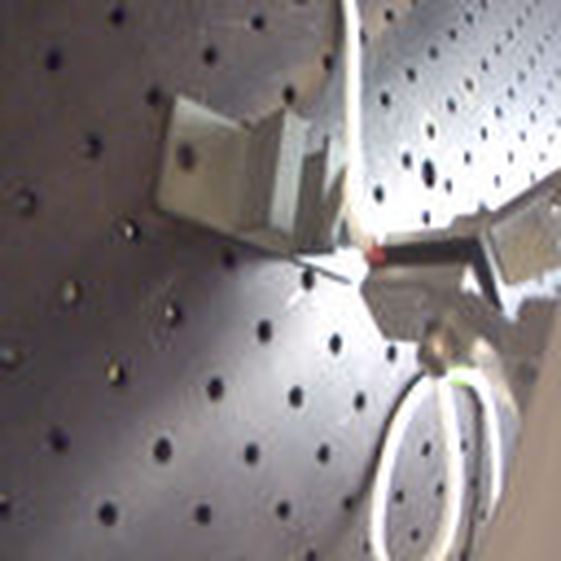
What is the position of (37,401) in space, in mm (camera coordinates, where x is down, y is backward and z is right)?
(27, -124, -75)

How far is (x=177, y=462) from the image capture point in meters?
0.151

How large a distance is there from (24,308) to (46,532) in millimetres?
54

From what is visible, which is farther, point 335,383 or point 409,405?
point 409,405

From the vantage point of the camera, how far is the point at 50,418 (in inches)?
4.98

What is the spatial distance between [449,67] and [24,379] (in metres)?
0.235

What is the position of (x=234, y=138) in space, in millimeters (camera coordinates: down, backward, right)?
(-38, -158, -18)

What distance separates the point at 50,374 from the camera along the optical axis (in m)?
0.127

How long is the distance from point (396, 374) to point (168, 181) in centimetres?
12.6

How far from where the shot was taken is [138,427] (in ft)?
0.469

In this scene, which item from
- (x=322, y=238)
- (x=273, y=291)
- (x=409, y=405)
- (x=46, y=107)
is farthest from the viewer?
(x=409, y=405)

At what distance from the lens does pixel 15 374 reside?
121 mm

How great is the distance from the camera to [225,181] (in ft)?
0.514

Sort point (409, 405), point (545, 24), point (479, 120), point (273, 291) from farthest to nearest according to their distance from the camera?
point (545, 24) > point (479, 120) > point (409, 405) > point (273, 291)

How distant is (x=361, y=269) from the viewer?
19.4cm

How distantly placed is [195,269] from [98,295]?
3.4cm

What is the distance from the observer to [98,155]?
0.136m

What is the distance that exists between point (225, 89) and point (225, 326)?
0.209 ft

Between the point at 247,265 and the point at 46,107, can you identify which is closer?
the point at 46,107

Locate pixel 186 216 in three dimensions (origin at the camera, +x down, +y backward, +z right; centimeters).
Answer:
(-1.7, -14.9, -3.2)

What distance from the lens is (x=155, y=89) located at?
14.7 centimetres

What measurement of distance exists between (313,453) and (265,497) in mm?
25
